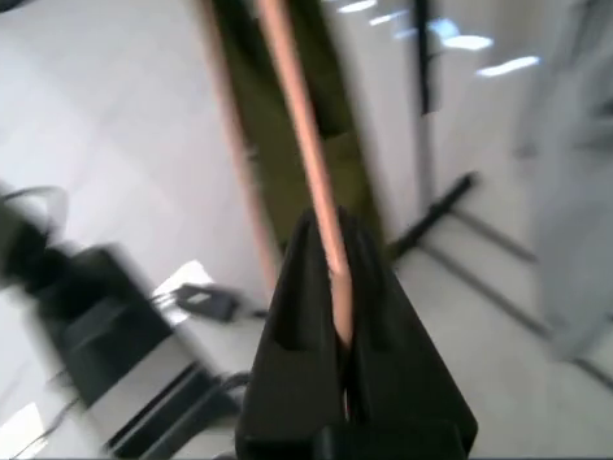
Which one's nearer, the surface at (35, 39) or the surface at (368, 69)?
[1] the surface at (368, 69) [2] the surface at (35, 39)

[1]

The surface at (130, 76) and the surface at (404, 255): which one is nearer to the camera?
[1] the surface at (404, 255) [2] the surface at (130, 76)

[1]

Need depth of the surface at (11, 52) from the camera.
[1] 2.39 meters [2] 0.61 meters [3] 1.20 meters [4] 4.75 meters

[1]

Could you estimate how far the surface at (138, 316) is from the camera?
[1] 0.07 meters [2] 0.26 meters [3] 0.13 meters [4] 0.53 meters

[4]

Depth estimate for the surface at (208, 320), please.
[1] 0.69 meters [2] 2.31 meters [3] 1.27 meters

[3]

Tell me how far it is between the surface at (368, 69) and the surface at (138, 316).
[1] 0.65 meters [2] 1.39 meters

[2]

